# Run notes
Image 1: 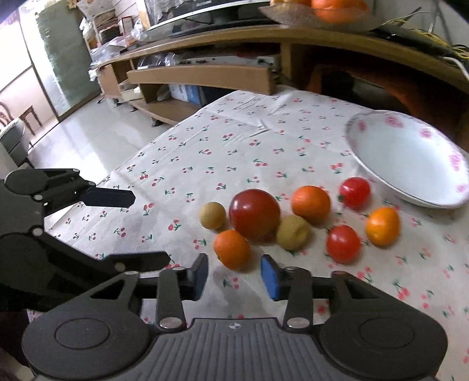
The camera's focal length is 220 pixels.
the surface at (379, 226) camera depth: 14.9 cm
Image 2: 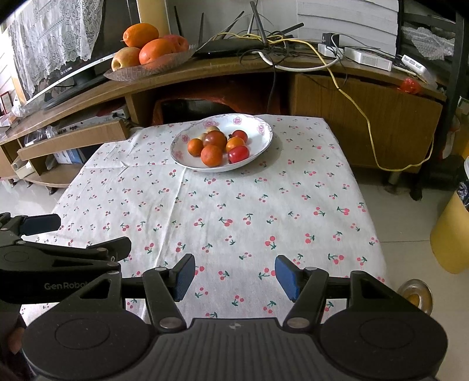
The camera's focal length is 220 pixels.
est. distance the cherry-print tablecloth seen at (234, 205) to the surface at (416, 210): 68.7 cm
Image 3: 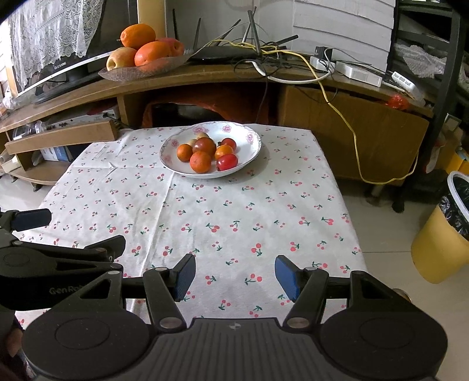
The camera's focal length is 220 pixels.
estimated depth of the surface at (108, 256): 13.5 cm
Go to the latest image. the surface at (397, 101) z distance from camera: 38.0 cm
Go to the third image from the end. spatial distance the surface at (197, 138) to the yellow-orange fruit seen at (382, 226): 27.1 cm
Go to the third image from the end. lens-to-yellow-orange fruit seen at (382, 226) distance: 14.7 cm
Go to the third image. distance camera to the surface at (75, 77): 60.3 cm
